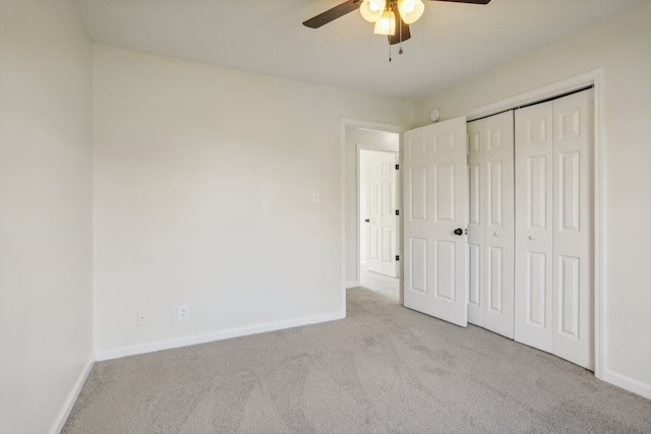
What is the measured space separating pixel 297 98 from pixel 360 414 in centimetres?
259

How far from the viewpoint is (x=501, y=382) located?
6.59 ft

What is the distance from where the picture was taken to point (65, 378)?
67.4 inches

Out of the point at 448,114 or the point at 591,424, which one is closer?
the point at 591,424

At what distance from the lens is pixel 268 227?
2.89m

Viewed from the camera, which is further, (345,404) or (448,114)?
(448,114)

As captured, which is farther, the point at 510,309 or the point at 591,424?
the point at 510,309

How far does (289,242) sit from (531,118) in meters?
2.28

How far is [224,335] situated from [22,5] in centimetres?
239

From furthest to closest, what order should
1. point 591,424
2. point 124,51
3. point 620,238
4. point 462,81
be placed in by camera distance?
point 462,81
point 124,51
point 620,238
point 591,424

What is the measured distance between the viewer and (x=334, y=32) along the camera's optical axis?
7.14 ft

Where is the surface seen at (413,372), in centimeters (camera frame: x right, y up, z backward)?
(60, -106, -214)

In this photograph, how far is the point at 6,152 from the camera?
1174 mm

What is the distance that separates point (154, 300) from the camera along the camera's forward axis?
2480 mm

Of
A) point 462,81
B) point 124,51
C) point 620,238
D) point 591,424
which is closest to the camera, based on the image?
point 591,424

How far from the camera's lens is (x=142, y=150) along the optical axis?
244cm

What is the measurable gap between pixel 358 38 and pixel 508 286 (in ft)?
7.70

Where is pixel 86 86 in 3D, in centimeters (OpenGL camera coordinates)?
(-164, 89, -217)

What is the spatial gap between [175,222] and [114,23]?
1401mm

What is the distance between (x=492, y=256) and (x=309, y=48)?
2.35 meters

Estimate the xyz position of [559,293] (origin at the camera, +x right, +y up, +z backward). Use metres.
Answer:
(1.74, -0.57, -2.34)

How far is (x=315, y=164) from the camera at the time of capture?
10.2ft

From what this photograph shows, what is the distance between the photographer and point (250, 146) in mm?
2805
